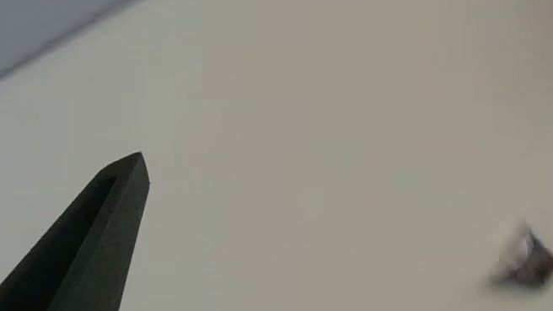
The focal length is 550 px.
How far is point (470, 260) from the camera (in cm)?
31.6
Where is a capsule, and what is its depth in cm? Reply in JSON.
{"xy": [523, 265], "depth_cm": 30.0}
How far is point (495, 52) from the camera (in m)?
0.343
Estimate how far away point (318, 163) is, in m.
0.362
